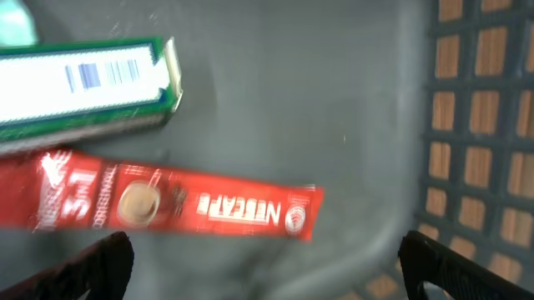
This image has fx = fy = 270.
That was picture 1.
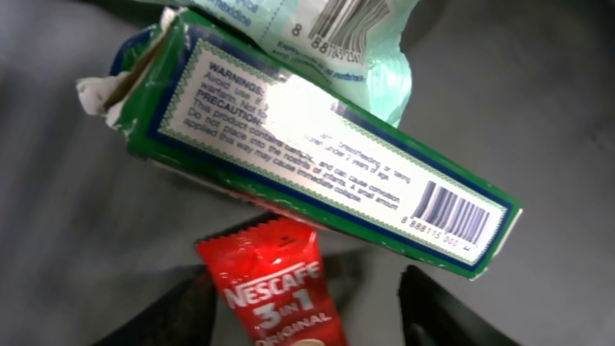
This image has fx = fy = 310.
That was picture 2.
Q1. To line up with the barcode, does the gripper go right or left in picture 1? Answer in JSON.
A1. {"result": "left"}

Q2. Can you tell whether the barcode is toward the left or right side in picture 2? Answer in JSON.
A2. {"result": "right"}

